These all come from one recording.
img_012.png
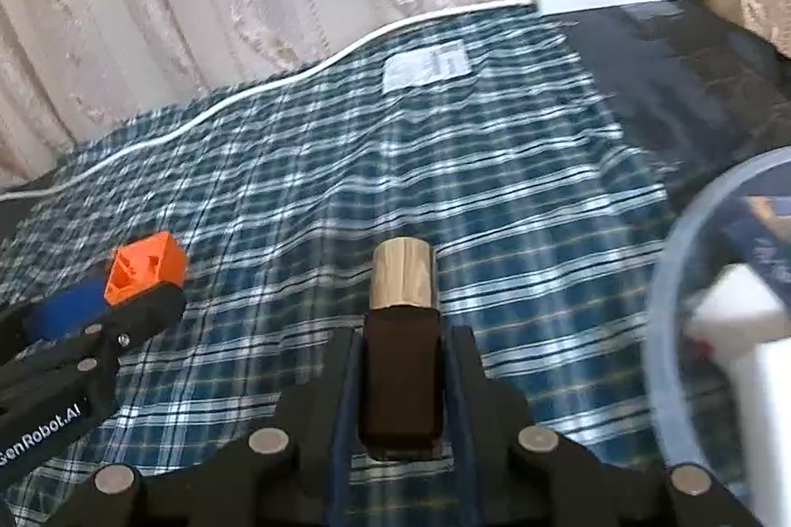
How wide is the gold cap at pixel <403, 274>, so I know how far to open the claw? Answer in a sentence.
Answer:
The gold cap at pixel <403, 274> has a width of 16 mm.
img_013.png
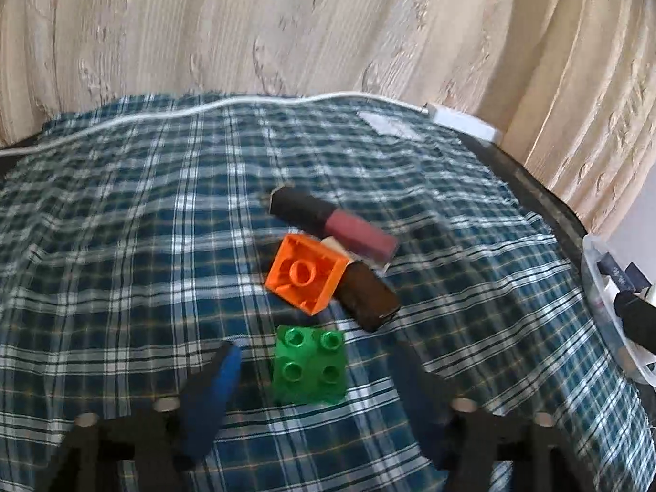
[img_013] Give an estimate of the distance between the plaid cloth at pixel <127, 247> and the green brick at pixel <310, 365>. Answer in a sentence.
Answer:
The distance separating the plaid cloth at pixel <127, 247> and the green brick at pixel <310, 365> is roughly 135 mm.
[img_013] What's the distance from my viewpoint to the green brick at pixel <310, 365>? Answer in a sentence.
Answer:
The green brick at pixel <310, 365> sits 117 mm from the camera.
